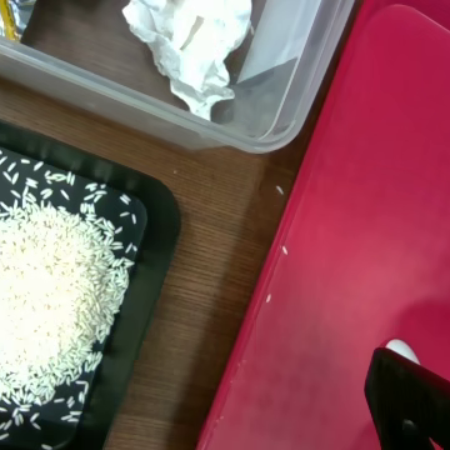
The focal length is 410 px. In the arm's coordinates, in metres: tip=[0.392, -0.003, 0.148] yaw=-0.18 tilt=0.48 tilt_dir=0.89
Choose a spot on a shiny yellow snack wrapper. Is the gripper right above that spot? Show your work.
Shiny yellow snack wrapper: at (11, 23)
Where the gripper would land: (110, 270)
Offset right in the image ≈ -0.054 m
Offset up in the image ≈ 0.135 m
Image right, in the arm's axes = (cos(yaw), sin(yaw)) = (cos(-0.18), sin(-0.18)) = (0.984, -0.179)
Image up, in the arm's axes = (-sin(yaw), cos(yaw)) = (0.179, 0.984)
Move = offset right × image right + offset up × image up = -0.054 × (0.984, -0.179) + 0.135 × (0.179, 0.984) = (-0.029, 0.143) m
New position = tip + move = (0.392, -0.003) + (-0.029, 0.143) = (0.363, 0.140) m
Length of the move = √((-0.029)² + 0.143²) = 0.146 m
Lined up (within 0.02 m)? 0.146 ≥ 0.02, so no
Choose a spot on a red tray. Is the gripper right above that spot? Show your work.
Red tray: at (425, 235)
Where the gripper would land: (110, 270)
Offset right in the image ≈ 0.235 m
Offset up in the image ≈ 0.020 m
Image right, in the arm's axes = (cos(yaw), sin(yaw)) = (cos(-0.18), sin(-0.18)) = (0.984, -0.179)
Image up, in the arm's axes = (-sin(yaw), cos(yaw)) = (0.179, 0.984)
Move = offset right × image right + offset up × image up = 0.235 × (0.984, -0.179) + 0.020 × (0.179, 0.984) = (0.235, -0.022) m
New position = tip + move = (0.392, -0.003) + (0.235, -0.022) = (0.627, -0.025) m
Length of the move = √(0.235² + (-0.022)²) = 0.236 m
Lined up (within 0.02 m)? 0.236 ≥ 0.02, so no
